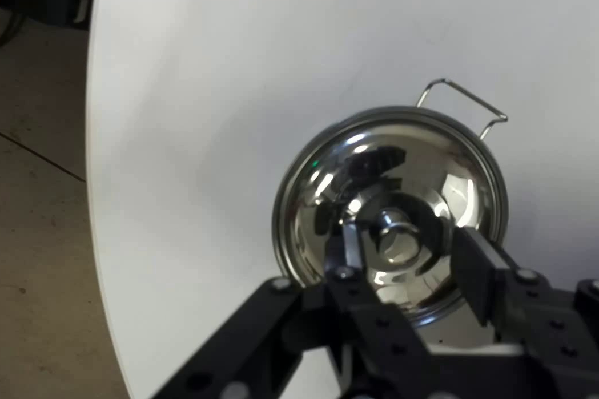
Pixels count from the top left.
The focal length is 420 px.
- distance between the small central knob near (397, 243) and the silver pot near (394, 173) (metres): 0.030
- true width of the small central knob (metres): 0.017
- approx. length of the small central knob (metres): 0.024
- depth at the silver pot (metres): 0.178
